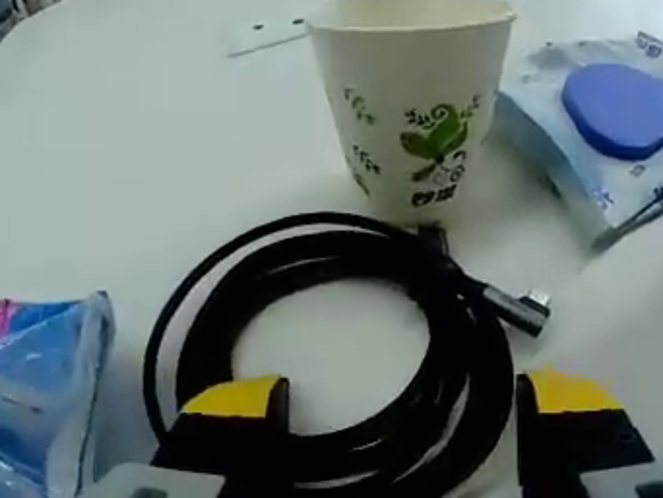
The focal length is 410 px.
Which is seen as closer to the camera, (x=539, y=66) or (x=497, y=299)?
(x=497, y=299)

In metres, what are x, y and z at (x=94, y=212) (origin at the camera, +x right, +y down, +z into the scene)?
(-0.131, -0.015, 0.197)

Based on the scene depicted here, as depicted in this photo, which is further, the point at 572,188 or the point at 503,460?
the point at 572,188

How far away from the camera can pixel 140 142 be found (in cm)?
22.7

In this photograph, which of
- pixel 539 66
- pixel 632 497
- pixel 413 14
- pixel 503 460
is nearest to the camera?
pixel 632 497

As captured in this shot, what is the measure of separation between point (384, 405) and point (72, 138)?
269 millimetres

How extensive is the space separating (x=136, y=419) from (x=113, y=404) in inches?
0.51

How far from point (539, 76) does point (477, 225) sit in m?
0.111

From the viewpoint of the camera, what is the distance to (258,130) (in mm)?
216

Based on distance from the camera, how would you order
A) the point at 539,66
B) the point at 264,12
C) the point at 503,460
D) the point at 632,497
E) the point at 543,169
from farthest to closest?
the point at 264,12 > the point at 539,66 > the point at 543,169 > the point at 503,460 > the point at 632,497

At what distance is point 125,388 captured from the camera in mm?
139

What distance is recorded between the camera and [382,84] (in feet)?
0.360

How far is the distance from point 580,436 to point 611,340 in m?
0.073

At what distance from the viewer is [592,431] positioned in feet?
0.229

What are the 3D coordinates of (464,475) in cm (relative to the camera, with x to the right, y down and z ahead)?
(3.4, 6.5, 9.8)

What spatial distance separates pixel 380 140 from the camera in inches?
5.01

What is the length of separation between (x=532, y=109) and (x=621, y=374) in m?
0.132

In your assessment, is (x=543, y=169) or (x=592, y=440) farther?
(x=543, y=169)

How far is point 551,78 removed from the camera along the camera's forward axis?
0.196m

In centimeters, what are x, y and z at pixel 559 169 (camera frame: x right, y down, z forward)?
(9.6, -3.2, 15.1)

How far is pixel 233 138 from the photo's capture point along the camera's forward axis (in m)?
0.215

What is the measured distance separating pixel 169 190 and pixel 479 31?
0.163 m

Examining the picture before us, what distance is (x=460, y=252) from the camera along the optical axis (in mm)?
155
